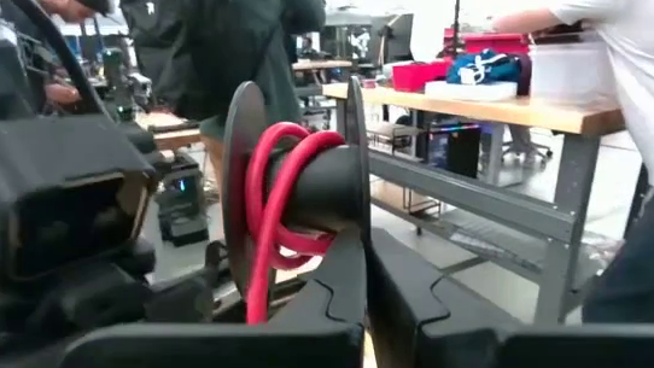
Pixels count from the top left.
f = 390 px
### What's the distance from my viewpoint to the surface at (529, 266)? No need to be exact.
129 centimeters

### Find the distance between the surface at (29, 171) and the camera. No need to be exact.
12 centimeters

### When you look at this photo, can you tell me which of the two, the surface at (9, 223) or the surface at (354, 243), is positioned farther away from the camera that took it?
The surface at (9, 223)

